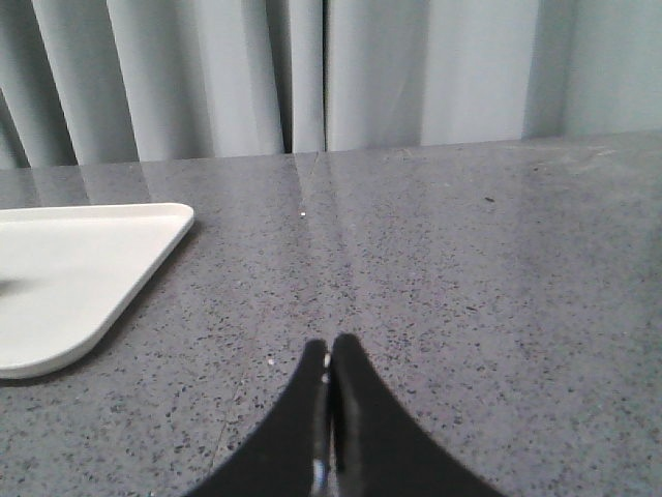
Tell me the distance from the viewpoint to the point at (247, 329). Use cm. Maybe 29.0 cm.
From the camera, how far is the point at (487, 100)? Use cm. Roughly 60.7 cm from the viewpoint.
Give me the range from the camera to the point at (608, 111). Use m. Its depth is about 0.619 m.
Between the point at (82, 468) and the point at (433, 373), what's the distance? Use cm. About 15.8 cm.
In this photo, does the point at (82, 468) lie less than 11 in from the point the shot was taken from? yep
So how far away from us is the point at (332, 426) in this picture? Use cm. Estimated at 8.9 cm.
